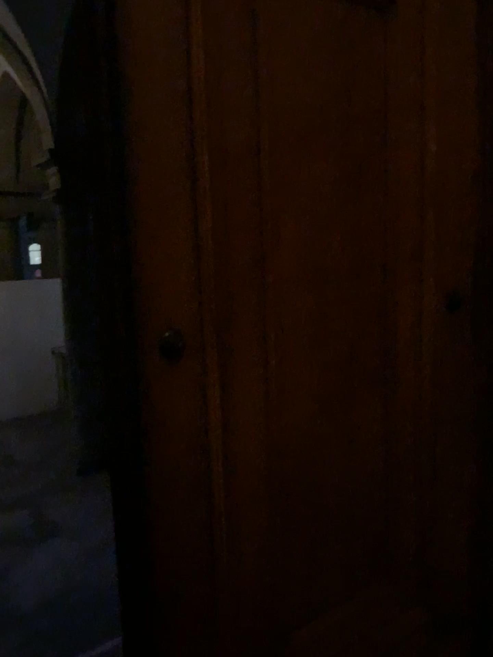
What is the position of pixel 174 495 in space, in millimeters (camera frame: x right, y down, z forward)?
(-151, 372, 1170)

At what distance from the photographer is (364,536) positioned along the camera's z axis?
1585mm

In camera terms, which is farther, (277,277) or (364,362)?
(364,362)

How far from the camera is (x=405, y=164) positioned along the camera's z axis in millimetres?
1546

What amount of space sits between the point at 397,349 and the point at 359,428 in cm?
26

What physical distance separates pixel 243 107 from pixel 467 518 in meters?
1.60

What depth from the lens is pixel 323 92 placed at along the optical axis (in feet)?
4.44

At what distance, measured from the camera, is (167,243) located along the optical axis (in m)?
1.11

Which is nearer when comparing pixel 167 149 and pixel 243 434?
pixel 167 149

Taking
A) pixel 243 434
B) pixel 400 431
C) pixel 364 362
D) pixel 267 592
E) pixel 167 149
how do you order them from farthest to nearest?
pixel 400 431, pixel 364 362, pixel 267 592, pixel 243 434, pixel 167 149

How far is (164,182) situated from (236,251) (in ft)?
0.75

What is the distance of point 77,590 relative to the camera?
3.95 meters

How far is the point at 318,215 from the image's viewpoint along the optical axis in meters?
1.38

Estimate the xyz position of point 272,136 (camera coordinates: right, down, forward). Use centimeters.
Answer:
(6, -43, 127)

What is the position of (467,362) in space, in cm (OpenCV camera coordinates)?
(74, 14, 183)

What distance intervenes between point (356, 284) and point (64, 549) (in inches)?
159

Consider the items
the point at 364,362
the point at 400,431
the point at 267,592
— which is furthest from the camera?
the point at 400,431

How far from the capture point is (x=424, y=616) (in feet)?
5.74

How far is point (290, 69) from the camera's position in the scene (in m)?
1.28

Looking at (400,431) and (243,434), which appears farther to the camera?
(400,431)

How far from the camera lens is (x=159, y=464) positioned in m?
1.14

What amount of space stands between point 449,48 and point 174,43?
3.09 ft

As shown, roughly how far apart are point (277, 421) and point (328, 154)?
68 centimetres
